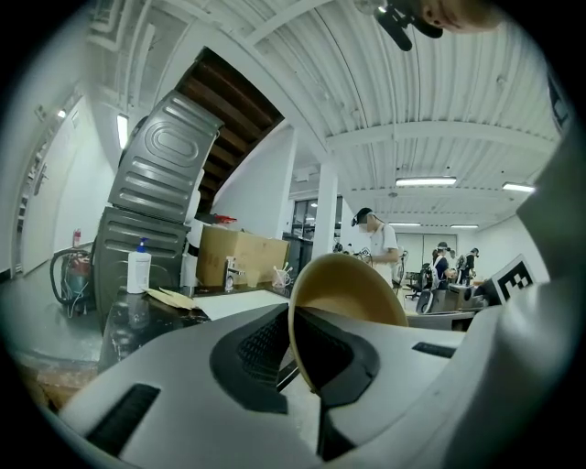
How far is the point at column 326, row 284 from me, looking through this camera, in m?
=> 0.133 metres
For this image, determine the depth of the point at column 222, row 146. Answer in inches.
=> 62.4 inches
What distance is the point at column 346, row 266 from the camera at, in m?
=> 0.131 metres
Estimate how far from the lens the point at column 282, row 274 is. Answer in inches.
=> 37.2 inches
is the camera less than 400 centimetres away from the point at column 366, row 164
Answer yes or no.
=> yes
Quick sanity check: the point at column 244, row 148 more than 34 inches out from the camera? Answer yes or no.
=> yes
